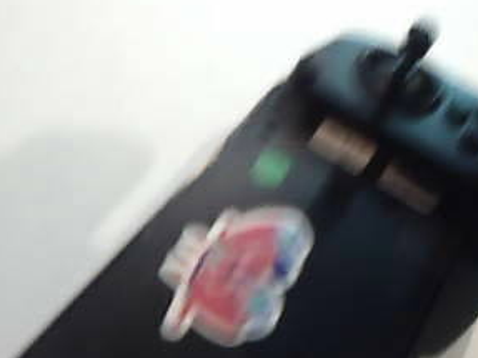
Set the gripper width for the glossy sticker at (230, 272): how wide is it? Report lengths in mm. 37 millimeters.
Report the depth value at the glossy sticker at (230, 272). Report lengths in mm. 205 millimeters.
